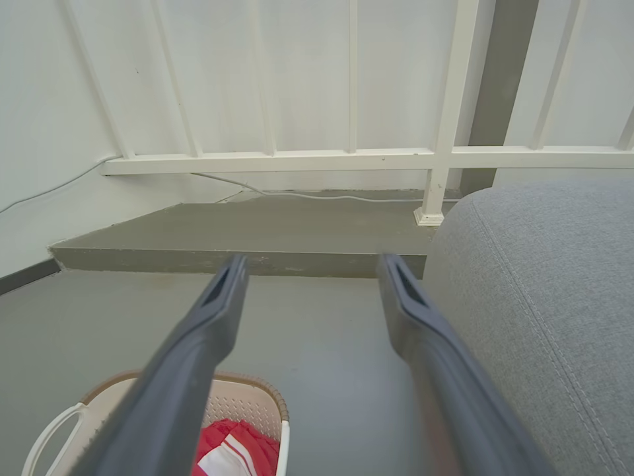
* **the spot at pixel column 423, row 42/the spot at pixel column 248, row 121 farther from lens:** The spot at pixel column 248, row 121.
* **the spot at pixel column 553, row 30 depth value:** 72.8 centimeters.
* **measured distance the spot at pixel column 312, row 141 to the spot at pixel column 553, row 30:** 63.3 centimeters.
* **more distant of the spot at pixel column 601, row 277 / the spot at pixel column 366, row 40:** The spot at pixel column 366, row 40.
